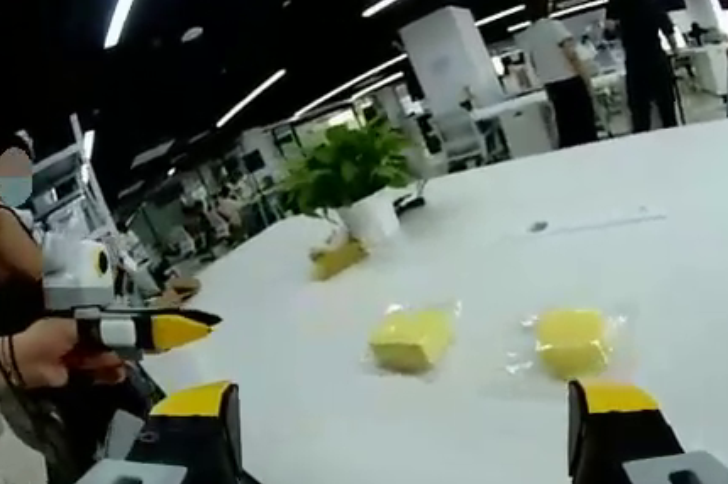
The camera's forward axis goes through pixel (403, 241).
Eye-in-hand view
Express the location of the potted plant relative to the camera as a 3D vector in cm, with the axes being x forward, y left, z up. (80.4, 14.1, 12.3)
